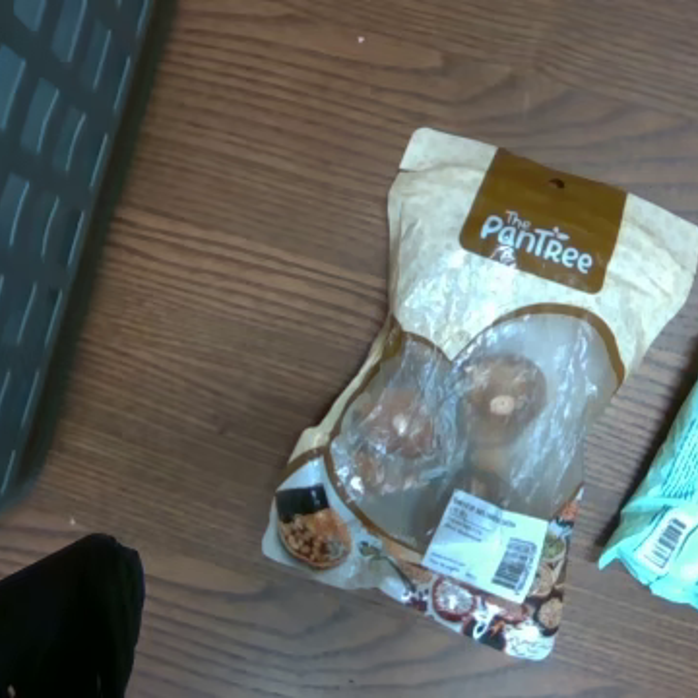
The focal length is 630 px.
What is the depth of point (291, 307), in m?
0.319
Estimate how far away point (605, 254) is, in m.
0.292
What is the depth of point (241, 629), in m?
0.312
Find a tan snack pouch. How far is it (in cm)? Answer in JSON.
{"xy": [541, 264], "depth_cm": 28.7}
